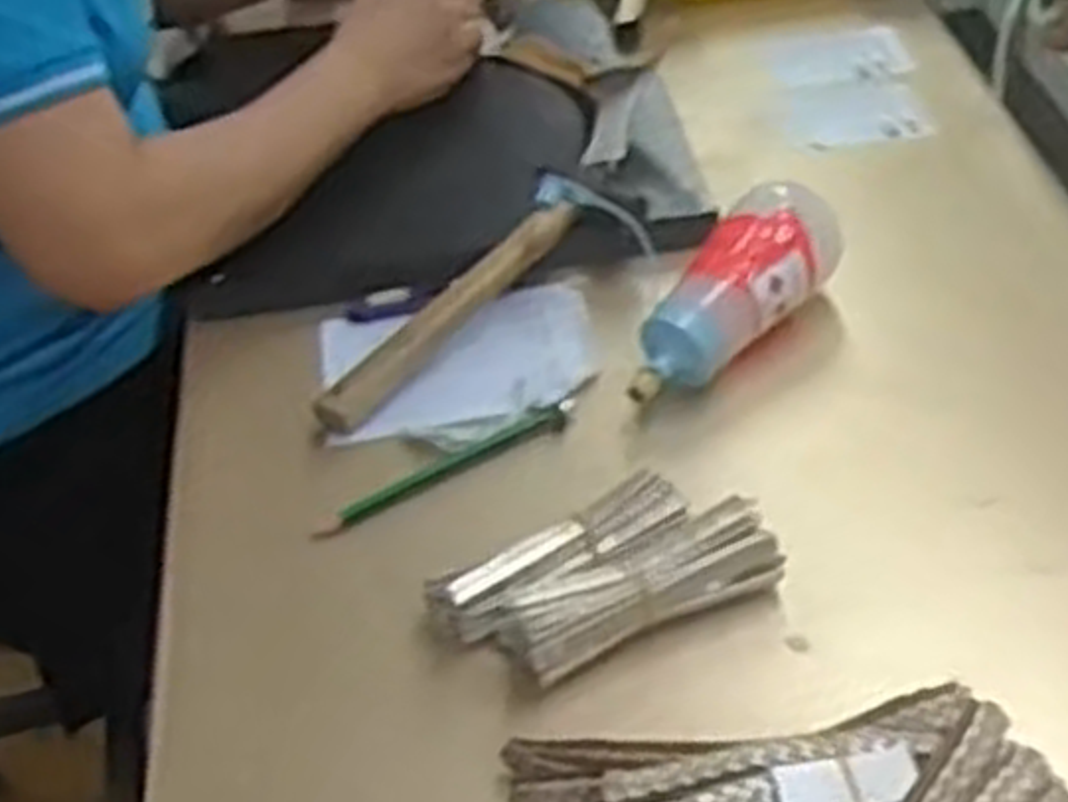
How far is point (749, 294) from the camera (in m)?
0.760
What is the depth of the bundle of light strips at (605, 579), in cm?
65.4
